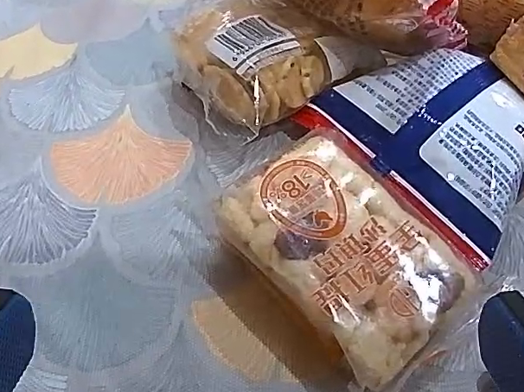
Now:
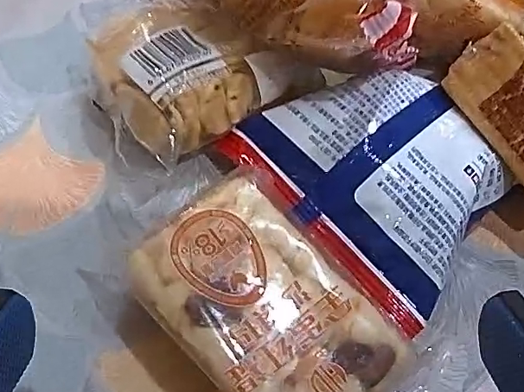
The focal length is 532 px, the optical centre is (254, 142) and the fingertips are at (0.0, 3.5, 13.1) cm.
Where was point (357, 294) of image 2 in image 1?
[427, 228]
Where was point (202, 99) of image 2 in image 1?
[280, 75]
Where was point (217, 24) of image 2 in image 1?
[288, 15]
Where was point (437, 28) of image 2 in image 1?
[483, 14]
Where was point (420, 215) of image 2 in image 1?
[478, 166]
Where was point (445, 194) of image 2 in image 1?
[500, 148]
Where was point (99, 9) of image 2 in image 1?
[177, 14]
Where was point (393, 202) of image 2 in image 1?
[454, 156]
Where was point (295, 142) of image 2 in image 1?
[363, 110]
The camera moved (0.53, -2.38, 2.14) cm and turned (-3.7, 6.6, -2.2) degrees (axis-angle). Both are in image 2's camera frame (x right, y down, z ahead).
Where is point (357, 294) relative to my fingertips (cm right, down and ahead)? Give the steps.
Match in image 1: (427, 228)
Lens distortion: small
Corrected for the turn = (427, 228) rotated by (3.7, -6.6, 2.2) degrees = (358, 196)
Shift in y = 196 - 294 = -98 px
Pixels from centre = 196 - 142 = 54 px
Depth = (focal length · move down - pixels from centre · move ahead) / shift = (532 · (-2.38) - 54 · 2.14) / (-98) = (-1266.16 - 115.56) / (-98) = -1381.72 / (-98) = 14.1 cm
Right of the camera ≈ 2.9 cm
Down from the camera ≈ 4.2 cm
Offset = (right, down, depth) - fingertips = (2.9, 4.2, 14.1) - (0.0, 3.5, 13.1) = (2.9, 0.7, 1.0) cm
Between the fingers? maybe
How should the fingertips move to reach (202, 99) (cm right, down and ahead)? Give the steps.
Match in image 1: (280, 75)
Lens distortion: small
Corrected for the turn = (280, 75) rotated by (3.7, -6.6, 2.2) degrees = (222, 40)
Shift in y = 40 - 99 = -59 px
Pixels from centre = 40 - 142 = -102 px
Depth = (focal length · move down - pixels from centre · move ahead) / shift = (532 · (-2.38) - (-102) · 2.14) / (-59) = (-1266.16 - (-218.28)) / (-59) = -1047.88 / (-59) = 17.8 cm
Right of the camera = (x - centre x) · depth / focal length = (202 - 254) · 17.8 / 532 = -1.7 cm
Down from the camera = (y - centre y) · depth / focal length = (99 - 142) · 17.8 / 532 = -1.4 cm
Offset = (right, down, depth) - fingertips = (-1.7, -1.4, 17.8) - (0.0, 3.5, 13.1) = (-1.7, -4.9, 4.7) cm
Between the fingers? no
